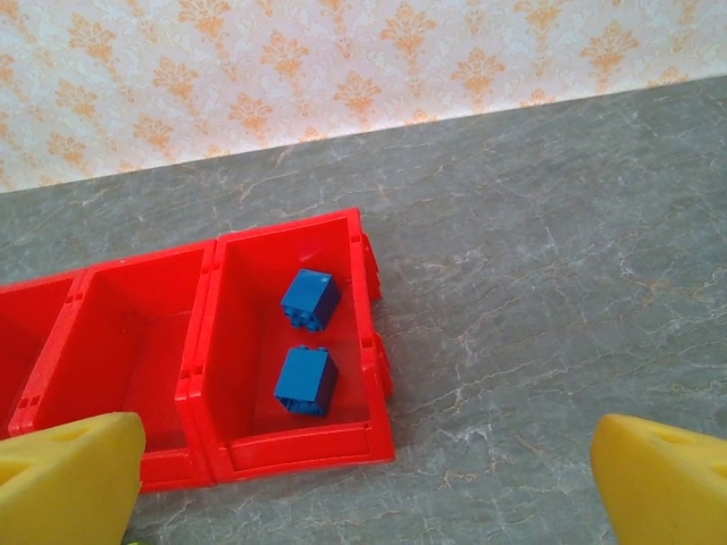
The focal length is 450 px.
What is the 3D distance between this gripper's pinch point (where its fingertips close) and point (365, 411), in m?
0.244

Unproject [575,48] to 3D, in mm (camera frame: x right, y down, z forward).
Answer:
(229, -244, 486)

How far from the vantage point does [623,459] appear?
0.273 ft

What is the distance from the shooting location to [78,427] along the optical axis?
83 millimetres

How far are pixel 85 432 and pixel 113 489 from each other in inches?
0.50

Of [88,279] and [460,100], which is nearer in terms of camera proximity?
[88,279]

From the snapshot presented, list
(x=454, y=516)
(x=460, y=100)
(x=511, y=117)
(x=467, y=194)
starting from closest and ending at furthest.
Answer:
(x=454, y=516) → (x=467, y=194) → (x=511, y=117) → (x=460, y=100)

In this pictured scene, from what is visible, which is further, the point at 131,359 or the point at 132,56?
the point at 132,56

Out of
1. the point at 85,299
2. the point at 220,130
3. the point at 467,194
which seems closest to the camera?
the point at 85,299

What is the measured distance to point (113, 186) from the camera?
604 mm

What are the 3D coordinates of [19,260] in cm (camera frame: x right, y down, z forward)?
(-43.3, -1.0, 54.6)

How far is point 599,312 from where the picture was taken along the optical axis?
336mm

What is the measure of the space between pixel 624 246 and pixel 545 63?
25.3 cm

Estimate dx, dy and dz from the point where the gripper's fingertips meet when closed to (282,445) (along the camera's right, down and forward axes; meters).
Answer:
(-0.055, 0.077, 0.187)

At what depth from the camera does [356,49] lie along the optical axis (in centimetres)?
50.1

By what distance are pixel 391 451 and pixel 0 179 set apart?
29.35 inches

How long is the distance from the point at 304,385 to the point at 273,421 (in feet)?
0.162

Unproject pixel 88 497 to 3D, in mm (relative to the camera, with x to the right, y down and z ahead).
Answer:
(-48, 40, 76)

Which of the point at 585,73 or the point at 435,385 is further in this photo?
the point at 585,73

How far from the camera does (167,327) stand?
41.7 cm

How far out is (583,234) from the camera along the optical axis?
38.4cm

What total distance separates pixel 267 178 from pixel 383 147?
144mm

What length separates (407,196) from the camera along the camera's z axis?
0.462 metres

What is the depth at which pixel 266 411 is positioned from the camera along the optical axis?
0.343 metres

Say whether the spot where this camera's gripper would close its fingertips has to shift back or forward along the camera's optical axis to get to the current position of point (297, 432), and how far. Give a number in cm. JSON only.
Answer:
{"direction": "forward", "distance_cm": 18.9}

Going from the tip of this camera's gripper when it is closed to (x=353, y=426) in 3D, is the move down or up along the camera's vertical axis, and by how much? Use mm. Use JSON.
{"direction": "down", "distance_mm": 63}

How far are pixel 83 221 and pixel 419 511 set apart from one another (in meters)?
0.536
